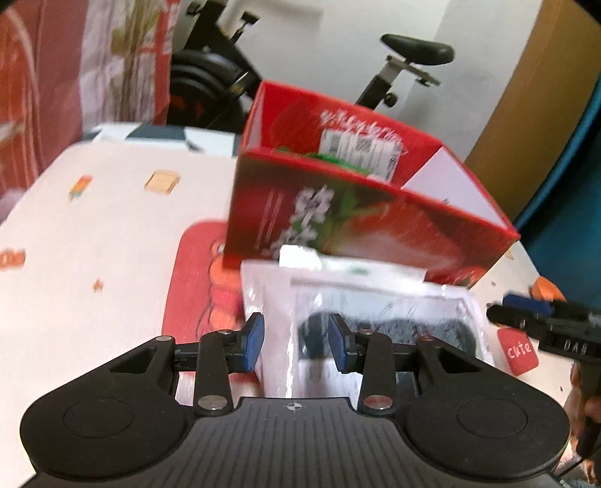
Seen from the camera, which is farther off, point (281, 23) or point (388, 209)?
Point (281, 23).
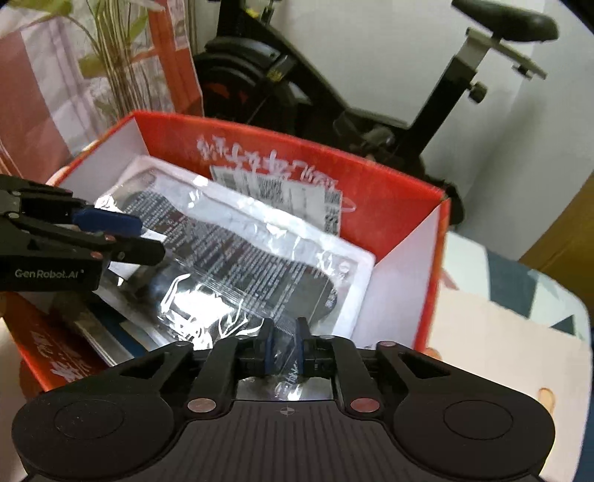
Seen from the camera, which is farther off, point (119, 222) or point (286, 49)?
Point (286, 49).
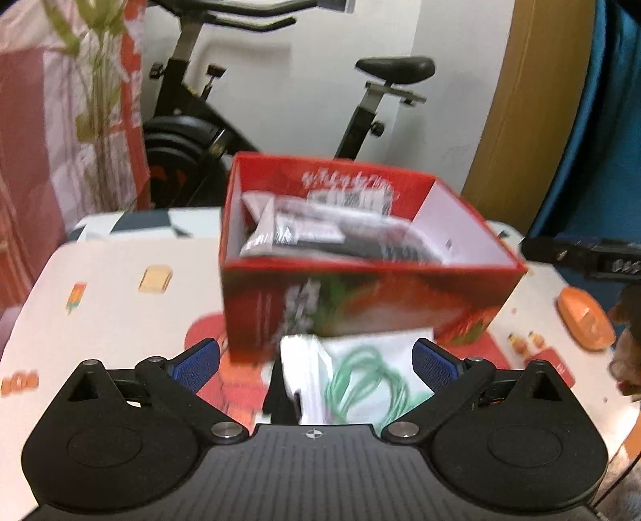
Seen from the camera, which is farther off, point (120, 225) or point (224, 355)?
Point (120, 225).
